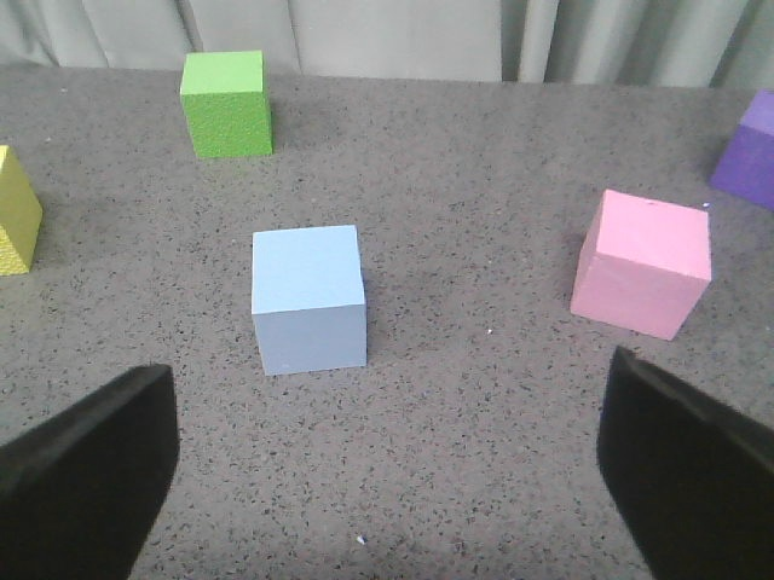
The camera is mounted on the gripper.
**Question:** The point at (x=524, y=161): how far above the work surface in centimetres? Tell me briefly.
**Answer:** Its height is 0.0 cm.

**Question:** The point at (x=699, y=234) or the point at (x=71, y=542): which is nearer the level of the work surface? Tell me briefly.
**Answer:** The point at (x=699, y=234) is lower.

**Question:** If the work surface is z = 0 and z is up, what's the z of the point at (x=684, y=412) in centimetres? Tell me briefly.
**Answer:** Its height is 23.5 cm.

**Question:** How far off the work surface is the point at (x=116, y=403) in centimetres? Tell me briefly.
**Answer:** Its height is 23.3 cm.

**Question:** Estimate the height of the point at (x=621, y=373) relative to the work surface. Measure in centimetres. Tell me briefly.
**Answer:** Its height is 22.6 cm.

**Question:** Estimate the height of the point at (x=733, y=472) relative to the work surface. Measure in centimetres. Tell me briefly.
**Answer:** It's 23.8 cm up.

